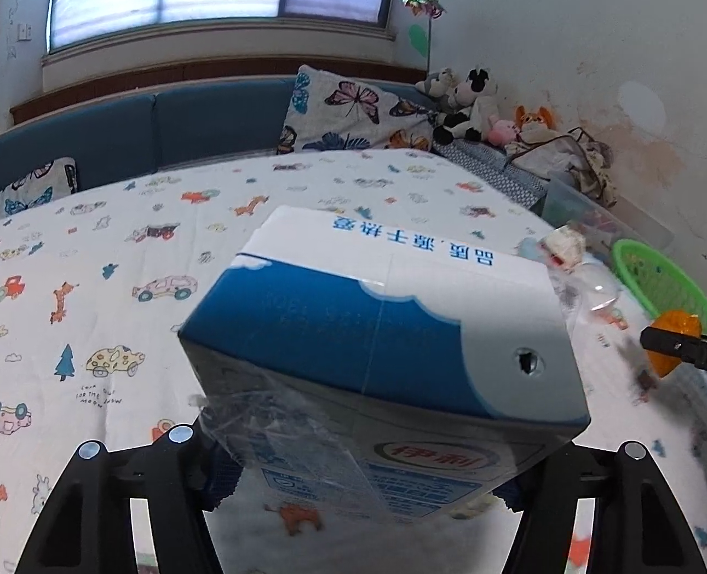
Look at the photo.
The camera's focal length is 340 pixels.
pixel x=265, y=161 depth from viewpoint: 449mm.
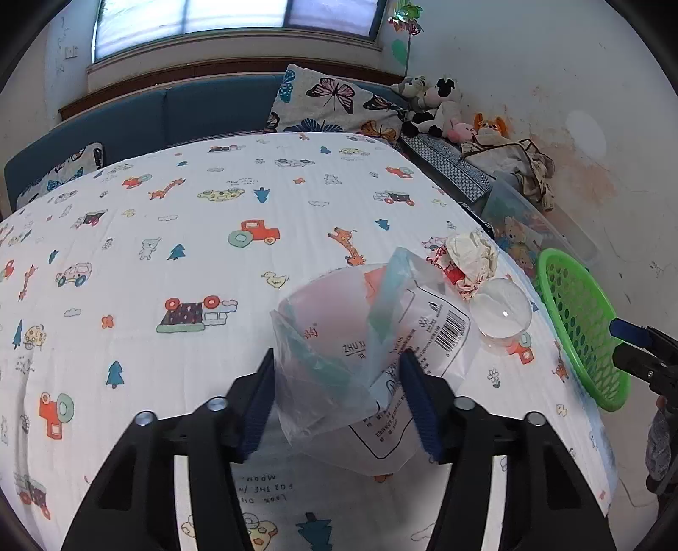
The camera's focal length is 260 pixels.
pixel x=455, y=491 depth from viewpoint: 41mm.
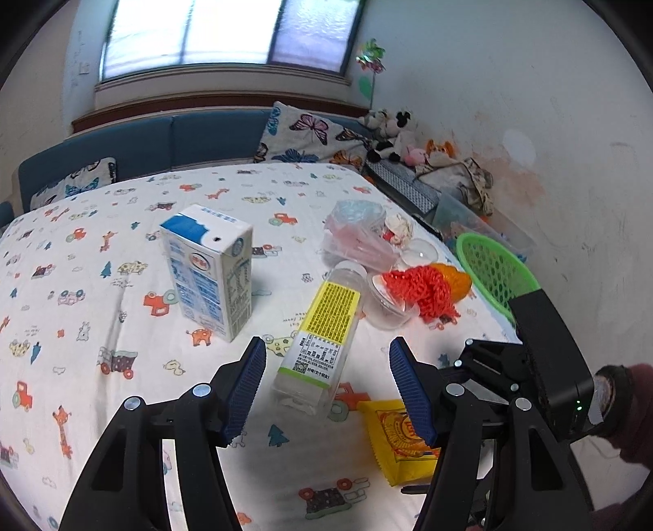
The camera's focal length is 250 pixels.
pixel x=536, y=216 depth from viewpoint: 783mm.
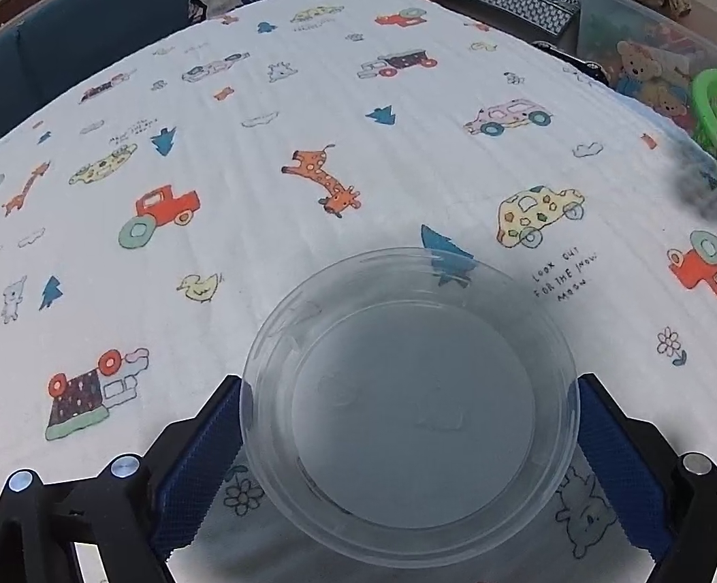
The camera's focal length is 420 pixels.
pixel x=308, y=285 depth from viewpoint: 146mm.
